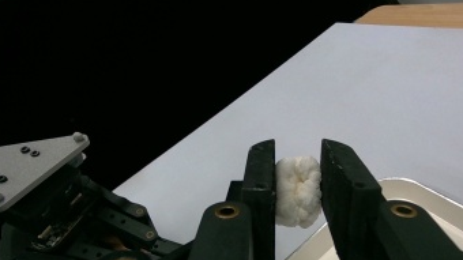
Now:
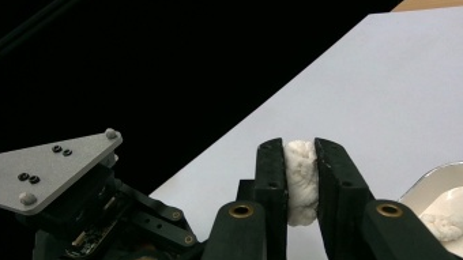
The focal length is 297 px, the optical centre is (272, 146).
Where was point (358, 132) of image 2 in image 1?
[315, 140]
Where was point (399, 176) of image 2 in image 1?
hidden
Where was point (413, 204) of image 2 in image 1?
hidden
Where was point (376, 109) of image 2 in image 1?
[333, 119]
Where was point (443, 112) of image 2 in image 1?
[388, 127]
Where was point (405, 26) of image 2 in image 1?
[366, 39]
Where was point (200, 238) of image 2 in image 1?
[163, 235]
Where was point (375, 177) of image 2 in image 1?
hidden
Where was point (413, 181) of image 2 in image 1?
hidden
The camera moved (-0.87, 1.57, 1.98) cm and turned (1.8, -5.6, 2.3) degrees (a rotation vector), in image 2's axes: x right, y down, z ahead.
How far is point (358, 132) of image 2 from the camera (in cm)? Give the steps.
In image 1: (315, 140)
Lens distortion: small
With the camera's turn undone = (315, 140) rotated by (-1.8, 5.6, -2.3) degrees = (345, 147)
Parallax in y = 147 - 132 = 15 px
Pixels from centre = 147 - 146 = 1 px
Depth = (focal length × move down - pixels from centre × move ahead) / parallax = (297 × 1.57 - 1 × 1.98) / 15 = (466.29 - 1.98) / 15 = 464.31 / 15 = 31.0 cm
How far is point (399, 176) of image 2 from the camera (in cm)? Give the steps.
In image 1: hidden, so can't triangulate
Depth ≈ 23.7 cm
